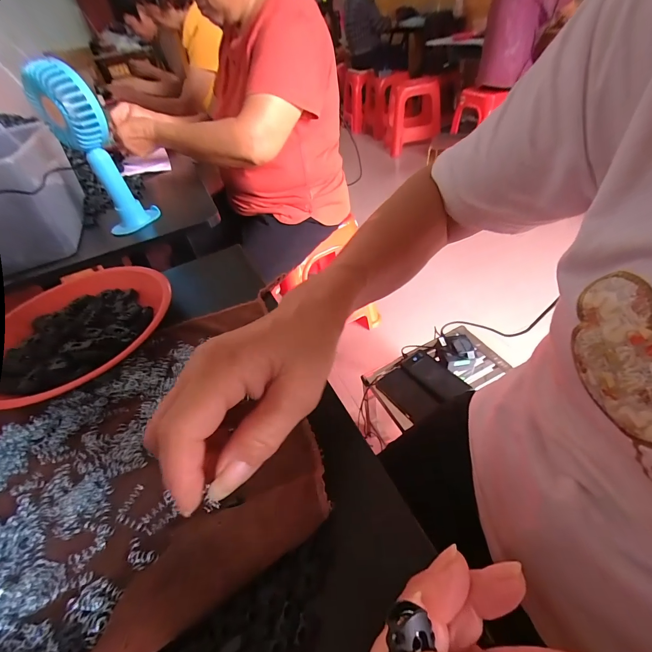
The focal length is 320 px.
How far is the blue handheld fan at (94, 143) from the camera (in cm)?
49.0
